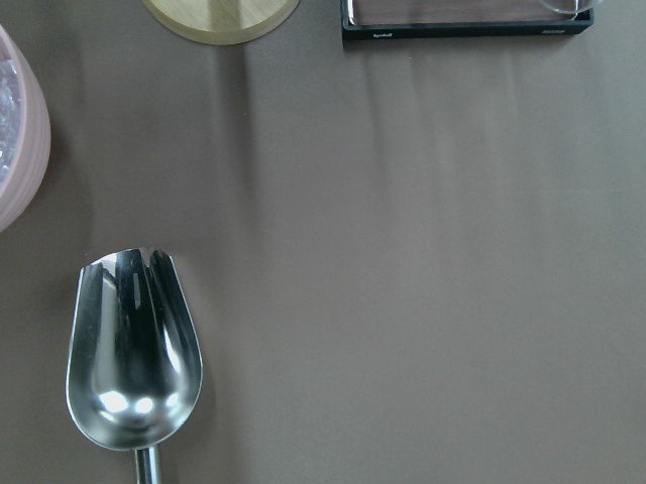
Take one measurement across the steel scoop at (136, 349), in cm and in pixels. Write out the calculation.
Physical size ≈ 14.2 cm
Edge pixels: (126, 449), (147, 253)
Apparent size = √((147 − 126)² + (449 − 253)²) = 197 px
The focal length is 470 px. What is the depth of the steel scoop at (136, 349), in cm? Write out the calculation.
Depth = focal length × physical size / apparent size = 470 × 14.2 / 197 = 33.9 cm
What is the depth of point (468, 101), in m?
0.399
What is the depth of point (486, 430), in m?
0.382
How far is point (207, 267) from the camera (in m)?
0.380
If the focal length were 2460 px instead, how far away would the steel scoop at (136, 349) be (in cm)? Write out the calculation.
Depth = focal length × physical size / apparent size = 2460 × 14.2 / 197 = 177.3 cm
